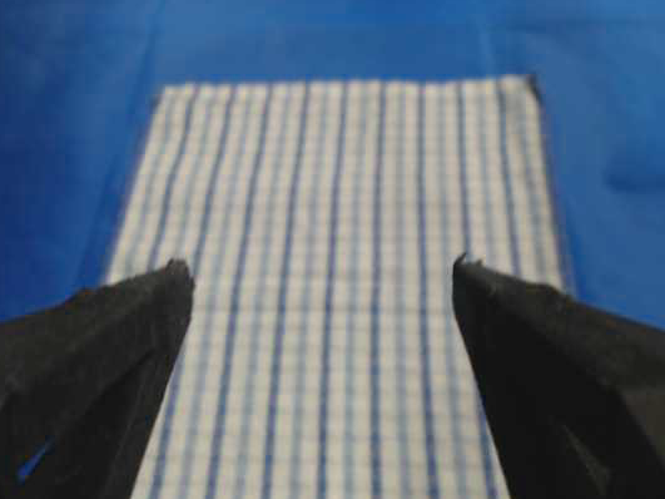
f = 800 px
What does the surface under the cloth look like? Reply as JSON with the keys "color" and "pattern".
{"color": "blue", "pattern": "plain"}
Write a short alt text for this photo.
A striped cloth lies flat on a blue surface, with two dark gripper fingers reaching in from the sides.
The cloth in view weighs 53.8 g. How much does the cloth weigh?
The cloth weighs 53.8 g.
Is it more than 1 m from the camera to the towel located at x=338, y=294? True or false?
false
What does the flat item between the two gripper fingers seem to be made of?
It seems to be made of woven fabric.
